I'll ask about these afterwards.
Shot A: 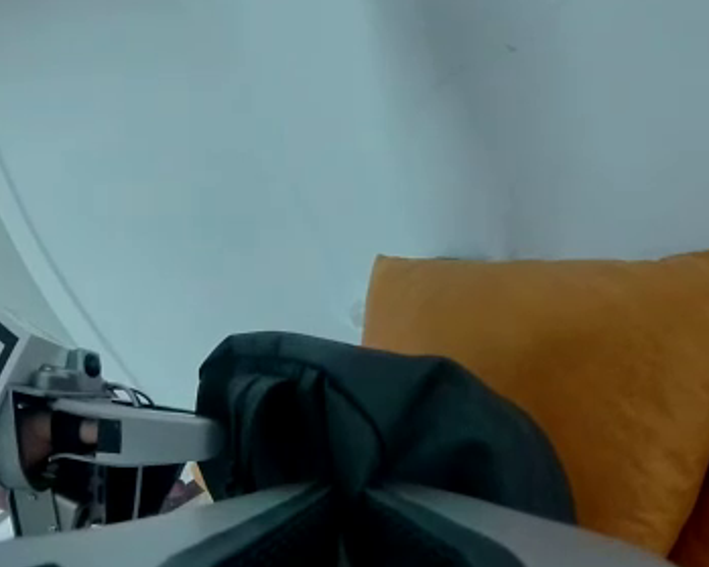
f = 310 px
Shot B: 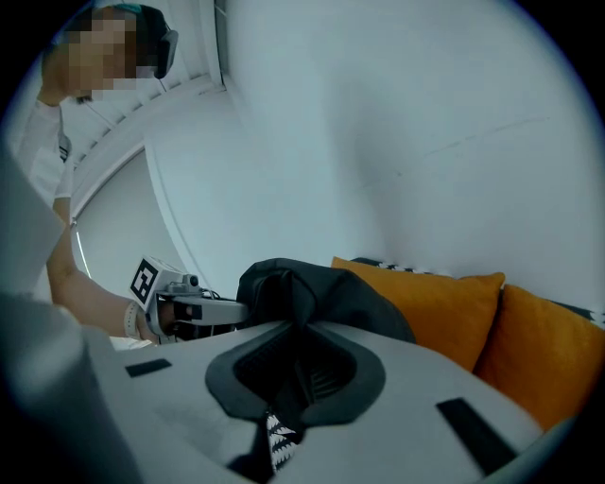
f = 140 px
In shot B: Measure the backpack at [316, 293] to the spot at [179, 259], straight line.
They're about 1.442 m apart.

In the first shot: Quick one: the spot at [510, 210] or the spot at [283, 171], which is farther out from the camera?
It would be the spot at [283, 171].

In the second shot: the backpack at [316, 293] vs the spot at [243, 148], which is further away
The spot at [243, 148], I'd say.

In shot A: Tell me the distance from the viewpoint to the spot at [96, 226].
0.914 m.

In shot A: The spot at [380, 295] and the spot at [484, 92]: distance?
Estimated: 0.312 m.

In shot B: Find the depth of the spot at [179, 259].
Its depth is about 1.025 m.

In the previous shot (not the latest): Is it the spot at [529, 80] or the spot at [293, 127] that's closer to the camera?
The spot at [529, 80] is the nearer one.

